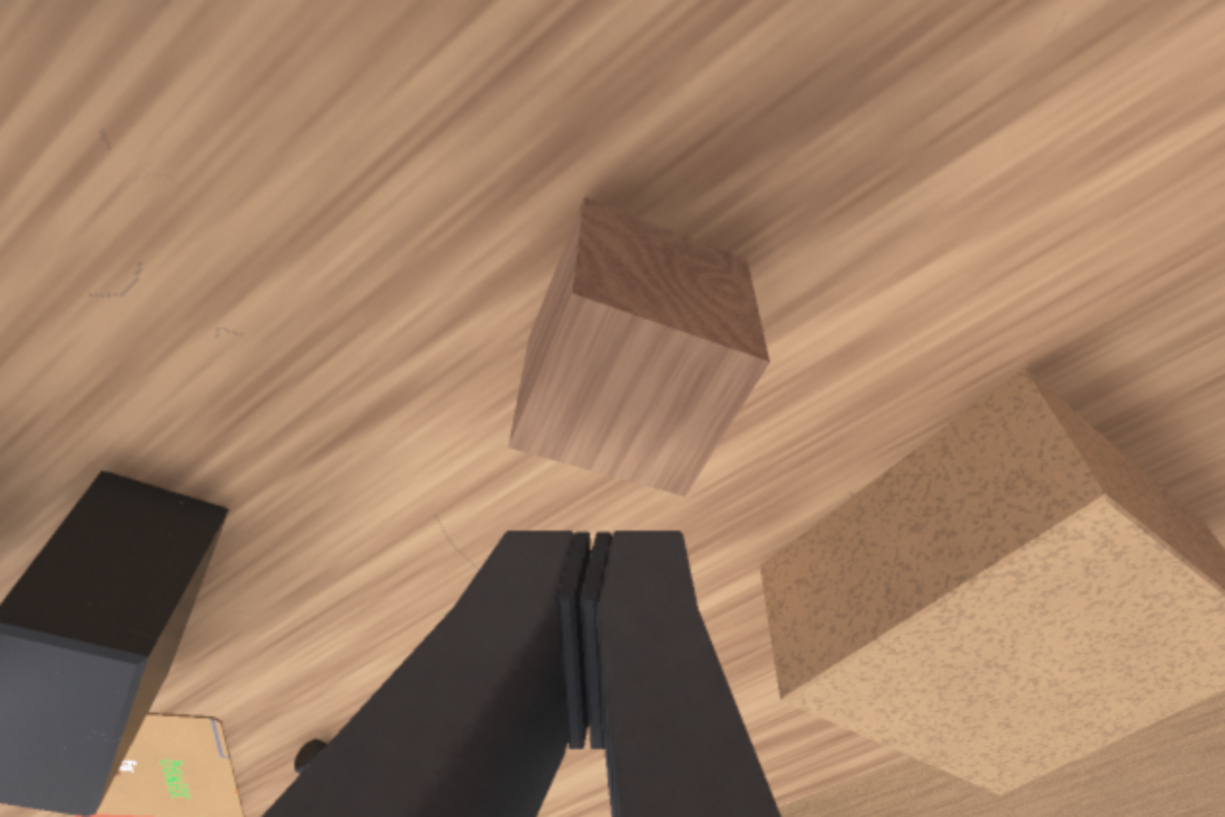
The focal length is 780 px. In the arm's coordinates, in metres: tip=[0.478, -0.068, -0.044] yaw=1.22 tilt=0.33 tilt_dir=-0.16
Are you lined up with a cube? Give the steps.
Cube: pixel (639, 353)
Spot straight below the gripper: (605, 427)
Error right in the picture ≈ 0.006 m
Error up in the picture ≈ 0.015 m
Picture right, in the arm's axes = (cos(yaw), sin(yaw)) = (cos(1.22), sin(1.22)) = (0.344, 0.939)
Picture up, in the arm's axes = (-sin(yaw), cos(yaw)) = (-0.939, 0.344)
Move = error right × picture right + error up × picture up = 0.006 × (0.344, 0.939) + 0.015 × (-0.939, 0.344) = (-0.012, 0.011) m
New position = tip + move = (0.478, -0.068) + (-0.012, 0.011) = (0.466, -0.057) m
Length of the move = √((-0.012)² + 0.011²) = 0.016 m
Lined up (within 0.02 m)? 0.016 < 0.02, so yes
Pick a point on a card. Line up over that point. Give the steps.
Card: pixel (173, 785)
Spot straight below the gripper: (605, 427)
Error right in the picture ≈ -0.157 m
Error up in the picture ≈ -0.177 m
Picture right, in the arm's axes = (cos(yaw), sin(yaw)) = (cos(1.22), sin(1.22)) = (0.344, 0.939)
Picture up, in the arm's axes = (-sin(yaw), cos(yaw)) = (-0.939, 0.344)
Move = error right × picture right + error up × picture up = -0.157 × (0.344, 0.939) + (-0.177) × (-0.939, 0.344) = (0.112, -0.208) m
New position = tip + move = (0.478, -0.068) + (0.112, -0.208) = (0.590, -0.276) m
Length of the move = √(0.112² + (-0.208)²) = 0.236 m
Already lined up (within 0.02 m)? 0.236 ≥ 0.02, so no
